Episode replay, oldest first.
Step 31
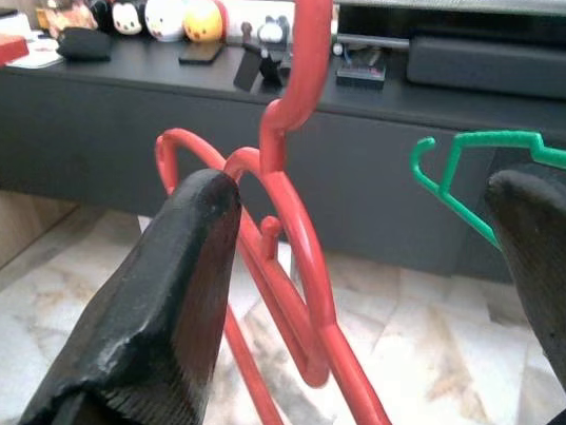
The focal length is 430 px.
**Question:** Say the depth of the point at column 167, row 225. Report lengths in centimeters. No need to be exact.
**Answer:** 7 centimeters or so.

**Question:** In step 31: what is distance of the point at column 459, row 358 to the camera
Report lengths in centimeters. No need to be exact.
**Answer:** Looks like 100 centimeters.

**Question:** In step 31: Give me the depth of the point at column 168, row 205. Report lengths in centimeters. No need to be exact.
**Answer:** The point at column 168, row 205 sits about 8 centimeters away.

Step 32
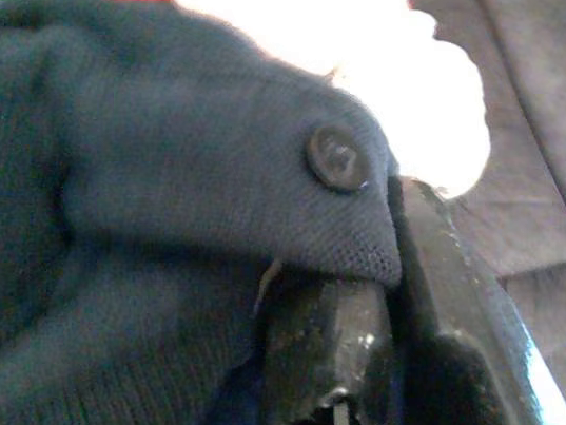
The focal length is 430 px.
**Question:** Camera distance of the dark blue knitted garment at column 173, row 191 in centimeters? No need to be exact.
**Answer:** It's about 6 centimeters away.

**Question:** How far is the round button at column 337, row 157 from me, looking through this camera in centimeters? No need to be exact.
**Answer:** It's roughly 6 centimeters from the lens.

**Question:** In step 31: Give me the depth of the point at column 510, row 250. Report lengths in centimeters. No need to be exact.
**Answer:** Somewhere near 9 centimeters.

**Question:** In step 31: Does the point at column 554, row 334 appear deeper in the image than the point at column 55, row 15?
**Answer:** No.

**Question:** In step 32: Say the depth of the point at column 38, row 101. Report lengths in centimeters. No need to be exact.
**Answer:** The camera is 7 centimeters from the point at column 38, row 101.

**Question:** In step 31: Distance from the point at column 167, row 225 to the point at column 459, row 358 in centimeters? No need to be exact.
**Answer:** About 108 centimeters, straight-line.

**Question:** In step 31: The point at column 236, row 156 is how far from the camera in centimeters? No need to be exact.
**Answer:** About 17 centimeters.

